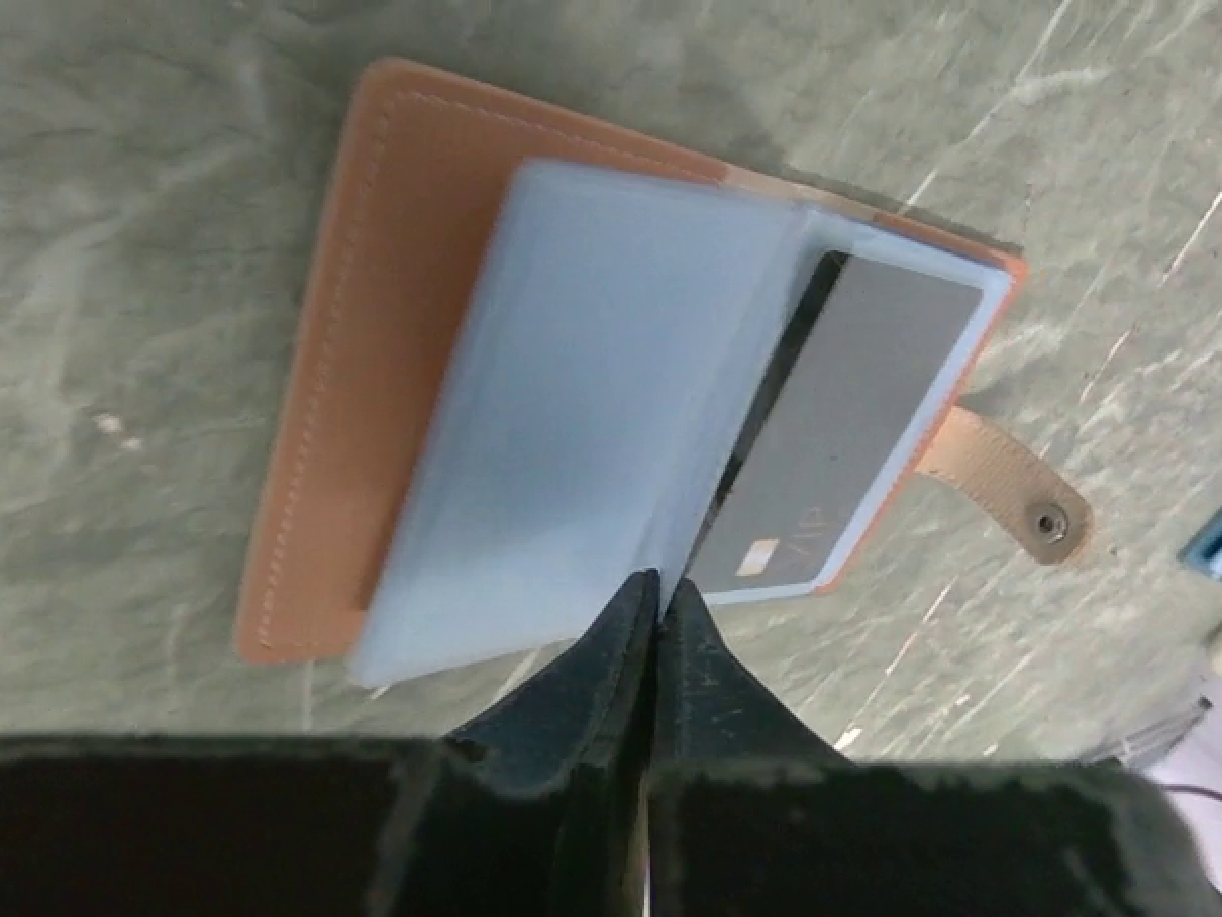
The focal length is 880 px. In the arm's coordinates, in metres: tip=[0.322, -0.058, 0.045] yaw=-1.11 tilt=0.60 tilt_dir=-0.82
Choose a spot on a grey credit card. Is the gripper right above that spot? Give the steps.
Grey credit card: pixel (875, 328)
Spot straight below the gripper: (591, 504)
Offset right in the picture ≈ 0.068 m
Offset up in the picture ≈ 0.016 m
Picture right, in the arm's axes = (cos(yaw), sin(yaw)) = (cos(-1.11), sin(-1.11)) = (0.445, -0.896)
Picture up, in the arm's axes = (-sin(yaw), cos(yaw)) = (0.896, 0.445)
Move = offset right × picture right + offset up × picture up = 0.068 × (0.445, -0.896) + 0.016 × (0.896, 0.445) = (0.045, -0.054) m
New position = tip + move = (0.322, -0.058) + (0.045, -0.054) = (0.367, -0.112) m
Distance to move = √(0.045² + (-0.054)²) = 0.070 m
Lined up (within 0.02 m)? 0.070 ≥ 0.02, so no
